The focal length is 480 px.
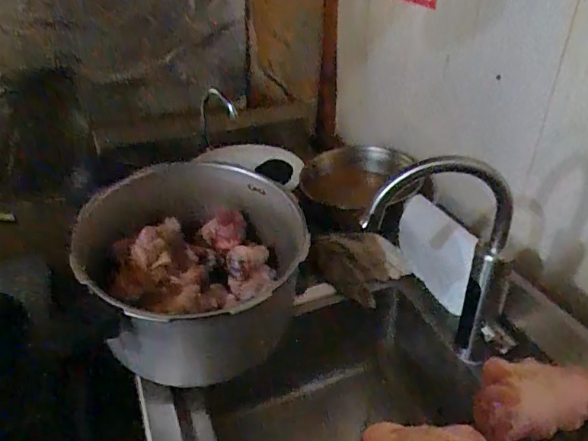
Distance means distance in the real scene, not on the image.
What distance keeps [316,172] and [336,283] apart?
34.2 cm

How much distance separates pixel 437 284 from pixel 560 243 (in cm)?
21.6

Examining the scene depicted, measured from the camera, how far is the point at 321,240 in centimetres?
94.4

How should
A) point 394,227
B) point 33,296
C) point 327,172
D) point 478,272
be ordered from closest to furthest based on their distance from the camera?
point 478,272 < point 33,296 < point 394,227 < point 327,172

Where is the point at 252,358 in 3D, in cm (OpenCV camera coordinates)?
(-5.9, 19.8, 68.3)

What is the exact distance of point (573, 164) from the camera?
0.722 meters

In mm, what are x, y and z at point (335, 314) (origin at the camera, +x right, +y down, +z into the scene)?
(83, 189, 959)

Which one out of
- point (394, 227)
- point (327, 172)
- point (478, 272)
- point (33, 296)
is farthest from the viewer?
point (327, 172)

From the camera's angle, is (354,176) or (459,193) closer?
(459,193)

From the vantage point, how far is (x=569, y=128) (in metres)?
0.706

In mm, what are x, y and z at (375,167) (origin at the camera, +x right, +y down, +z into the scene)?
(204, -132, 1188)

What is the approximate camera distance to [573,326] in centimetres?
69.0

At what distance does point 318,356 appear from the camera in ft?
3.225

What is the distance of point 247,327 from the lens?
2.104 feet

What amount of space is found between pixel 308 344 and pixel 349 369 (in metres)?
0.101

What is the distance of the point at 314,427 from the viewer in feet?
3.175

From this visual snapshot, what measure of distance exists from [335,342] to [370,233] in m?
0.234

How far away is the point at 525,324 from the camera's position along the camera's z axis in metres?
0.709

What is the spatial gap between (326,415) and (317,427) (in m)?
0.029

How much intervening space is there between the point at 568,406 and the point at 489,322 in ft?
0.971

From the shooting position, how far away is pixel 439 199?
3.638ft

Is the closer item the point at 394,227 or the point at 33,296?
the point at 33,296

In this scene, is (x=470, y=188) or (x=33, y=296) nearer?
(x=33, y=296)
